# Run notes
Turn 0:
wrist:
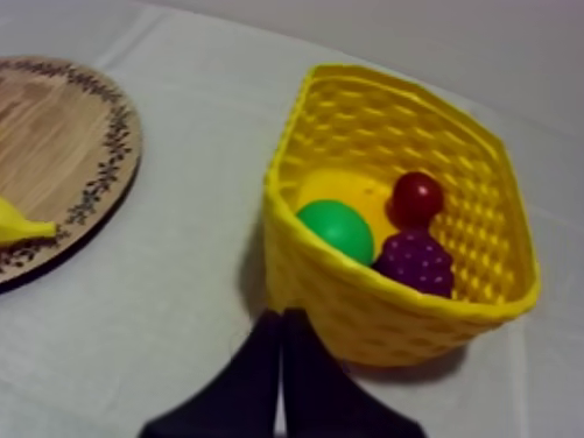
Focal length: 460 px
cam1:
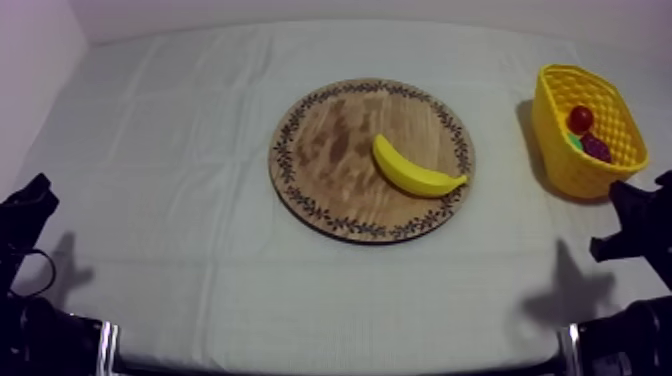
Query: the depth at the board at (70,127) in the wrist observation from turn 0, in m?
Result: 0.365 meters
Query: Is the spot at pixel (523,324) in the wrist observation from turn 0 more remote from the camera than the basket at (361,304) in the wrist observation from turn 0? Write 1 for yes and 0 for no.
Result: 1
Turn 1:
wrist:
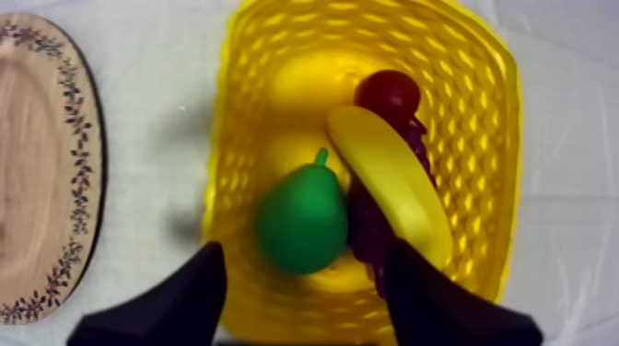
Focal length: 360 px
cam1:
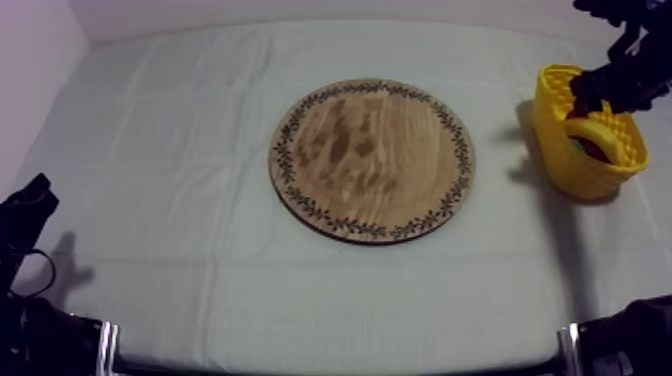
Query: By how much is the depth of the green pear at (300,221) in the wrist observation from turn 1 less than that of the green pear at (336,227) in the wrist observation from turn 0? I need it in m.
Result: 0.068 meters
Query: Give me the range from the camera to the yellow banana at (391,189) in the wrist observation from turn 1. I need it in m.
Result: 0.203 meters
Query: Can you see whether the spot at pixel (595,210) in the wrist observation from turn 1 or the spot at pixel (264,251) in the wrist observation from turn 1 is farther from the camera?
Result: The spot at pixel (595,210) in the wrist observation from turn 1
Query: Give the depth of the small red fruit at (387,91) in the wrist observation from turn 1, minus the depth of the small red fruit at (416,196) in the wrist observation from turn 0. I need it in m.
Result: -0.127 meters
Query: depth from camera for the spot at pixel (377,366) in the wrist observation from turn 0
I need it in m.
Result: 0.278 meters
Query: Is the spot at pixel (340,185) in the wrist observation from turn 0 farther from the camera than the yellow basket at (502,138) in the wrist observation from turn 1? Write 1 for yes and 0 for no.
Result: 1
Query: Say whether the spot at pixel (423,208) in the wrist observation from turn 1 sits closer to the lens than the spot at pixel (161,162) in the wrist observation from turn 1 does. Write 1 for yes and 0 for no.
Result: 1
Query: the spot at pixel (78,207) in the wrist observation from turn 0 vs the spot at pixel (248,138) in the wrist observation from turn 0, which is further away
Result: The spot at pixel (248,138) in the wrist observation from turn 0
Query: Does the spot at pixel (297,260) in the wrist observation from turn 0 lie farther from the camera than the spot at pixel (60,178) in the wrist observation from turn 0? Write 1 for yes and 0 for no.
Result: 0
